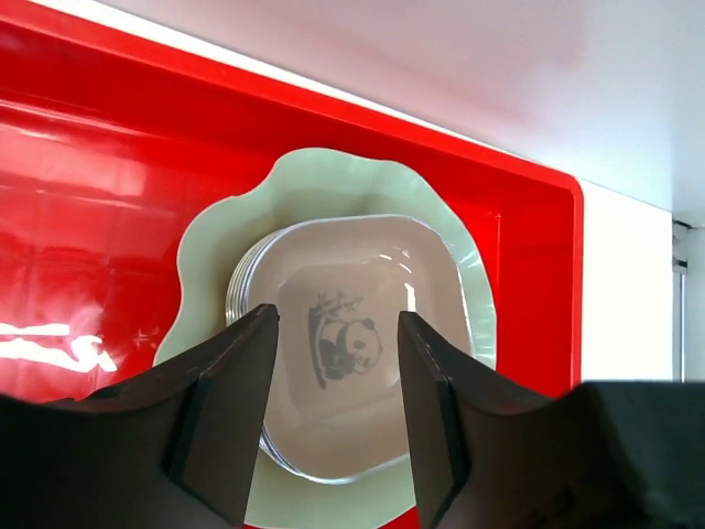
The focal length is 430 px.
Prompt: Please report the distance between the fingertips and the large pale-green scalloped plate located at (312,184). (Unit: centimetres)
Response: about 12.1 centimetres

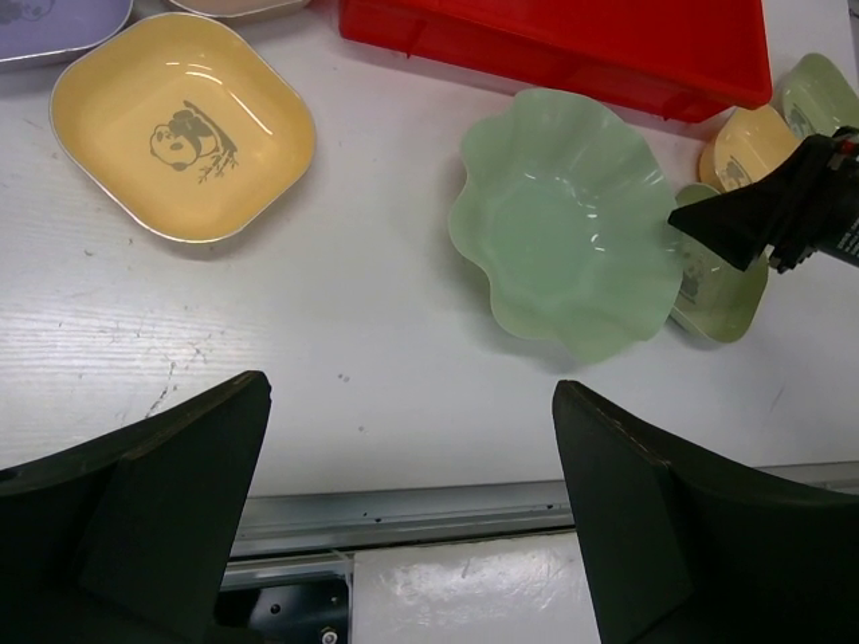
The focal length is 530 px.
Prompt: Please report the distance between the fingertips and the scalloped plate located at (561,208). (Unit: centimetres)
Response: about 38.8 centimetres

